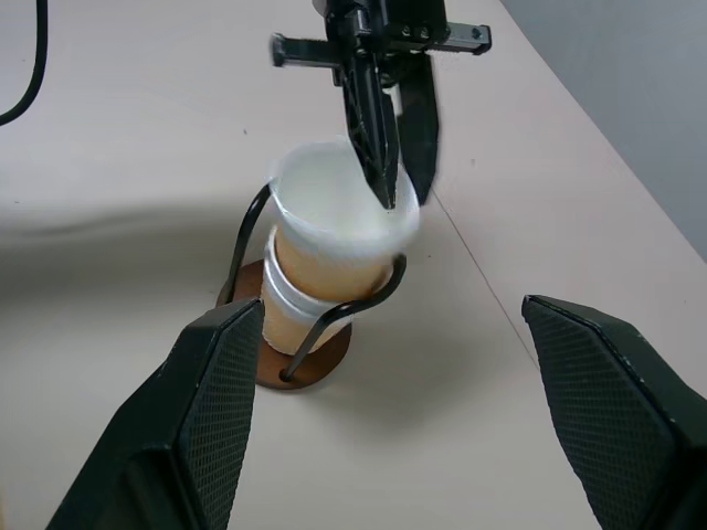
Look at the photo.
Looking through the camera, the top cup located at column 337, row 236 is about 7.5 inches away.
From where the picture was taken, pixel column 392, row 27 is about 7.3 inches away.
Between the top cup located at column 337, row 236 and pixel column 392, row 27, the distance is 3.7 inches.
The range from the camera to pixel column 589, row 426 is 3.0 inches.
From the lens, pixel column 384, row 223 is about 7.8 inches away.
